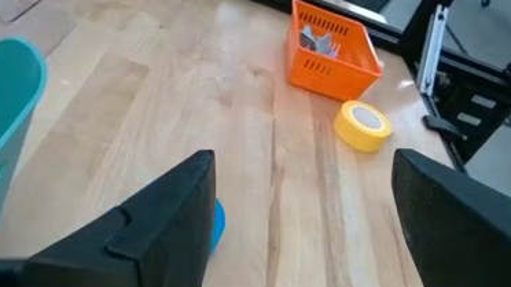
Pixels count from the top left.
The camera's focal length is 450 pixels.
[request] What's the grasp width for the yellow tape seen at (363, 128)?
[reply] 5.5 centimeters
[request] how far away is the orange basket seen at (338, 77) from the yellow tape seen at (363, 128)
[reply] 8.0 centimeters
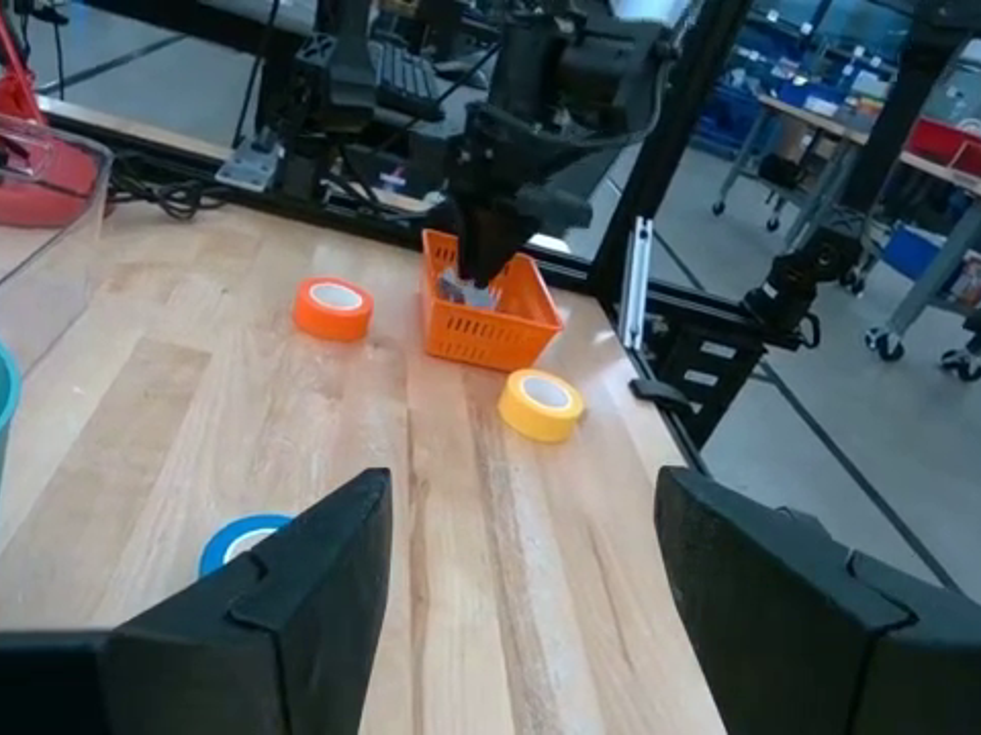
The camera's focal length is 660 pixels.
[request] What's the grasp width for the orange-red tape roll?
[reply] 5.6 centimeters
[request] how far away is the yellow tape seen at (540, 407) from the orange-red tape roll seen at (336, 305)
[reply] 17.7 centimeters
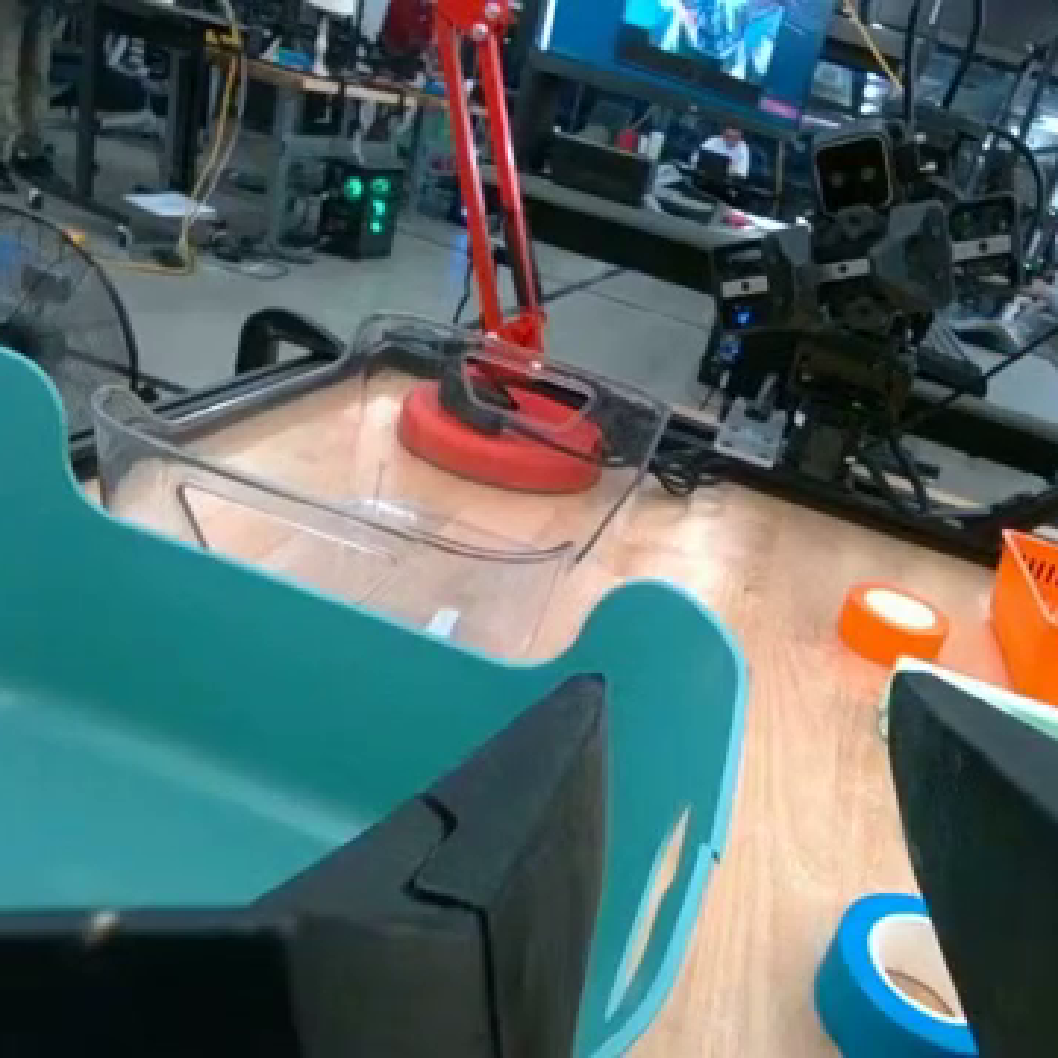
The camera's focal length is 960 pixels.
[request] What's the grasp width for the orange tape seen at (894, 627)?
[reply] 5.8 centimeters
